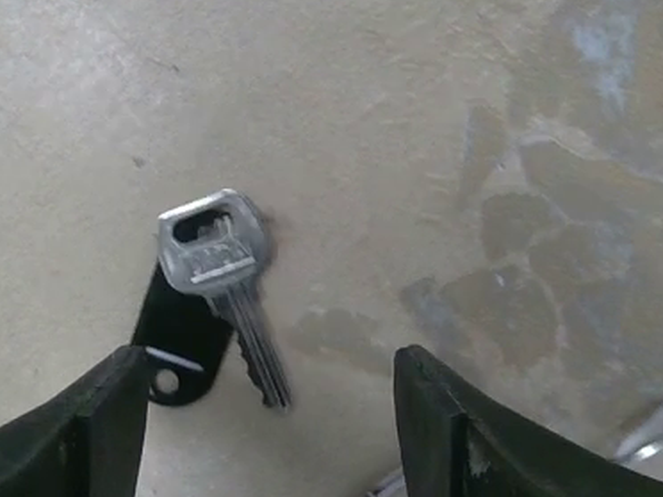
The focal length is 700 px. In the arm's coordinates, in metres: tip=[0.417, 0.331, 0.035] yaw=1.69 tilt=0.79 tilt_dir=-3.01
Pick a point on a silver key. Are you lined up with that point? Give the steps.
Silver key: at (214, 241)
Spot straight below the gripper: (272, 343)
Error right in the image ≈ -0.013 m
Error up in the image ≈ 0.024 m
Image right, in the arm's axes = (cos(yaw), sin(yaw)) = (cos(1.69), sin(1.69)) = (-0.119, 0.993)
Image up, in the arm's axes = (-sin(yaw), cos(yaw)) = (-0.993, -0.119)
Move = error right × image right + error up × image up = -0.013 × (-0.119, 0.993) + 0.024 × (-0.993, -0.119) = (-0.022, -0.016) m
Target = tip + move = (0.417, 0.331) + (-0.022, -0.016) = (0.395, 0.315) m
Length of the move = √((-0.022)² + (-0.016)²) = 0.027 m
Lined up (within 0.02 m)? 0.027 ≥ 0.02, so no
